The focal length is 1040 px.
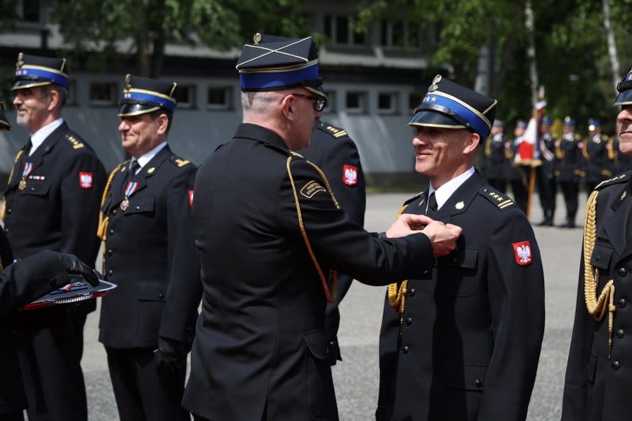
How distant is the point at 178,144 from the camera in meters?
36.8

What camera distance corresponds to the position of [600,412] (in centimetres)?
383

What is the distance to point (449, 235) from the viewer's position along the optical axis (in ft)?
12.3

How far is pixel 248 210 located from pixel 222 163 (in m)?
0.25

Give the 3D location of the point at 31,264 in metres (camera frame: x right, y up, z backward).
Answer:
(-1.09, -0.21, -3.99)

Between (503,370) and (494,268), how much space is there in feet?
1.22

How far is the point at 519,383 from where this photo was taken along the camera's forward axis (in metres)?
3.74

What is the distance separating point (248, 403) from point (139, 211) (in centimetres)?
230

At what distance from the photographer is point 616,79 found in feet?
116

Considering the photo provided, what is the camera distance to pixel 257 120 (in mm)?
3600

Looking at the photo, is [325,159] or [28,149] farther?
[28,149]

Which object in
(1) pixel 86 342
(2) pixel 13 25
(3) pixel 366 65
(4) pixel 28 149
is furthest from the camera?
(3) pixel 366 65

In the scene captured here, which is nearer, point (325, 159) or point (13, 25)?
point (325, 159)

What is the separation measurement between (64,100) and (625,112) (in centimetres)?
378

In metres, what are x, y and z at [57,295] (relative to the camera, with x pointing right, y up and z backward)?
(-1.02, -0.33, -4.12)

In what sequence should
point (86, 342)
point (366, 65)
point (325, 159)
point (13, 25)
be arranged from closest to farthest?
point (325, 159) < point (86, 342) < point (13, 25) < point (366, 65)

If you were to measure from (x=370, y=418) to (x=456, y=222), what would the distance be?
3.11 meters

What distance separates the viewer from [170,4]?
27922 mm

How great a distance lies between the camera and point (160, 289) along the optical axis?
220 inches

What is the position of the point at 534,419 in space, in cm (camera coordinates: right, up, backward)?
(143, -136, -682)

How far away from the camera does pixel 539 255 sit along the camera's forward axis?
12.8 ft

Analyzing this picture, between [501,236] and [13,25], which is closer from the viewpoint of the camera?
[501,236]

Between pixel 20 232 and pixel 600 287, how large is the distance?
3558 millimetres
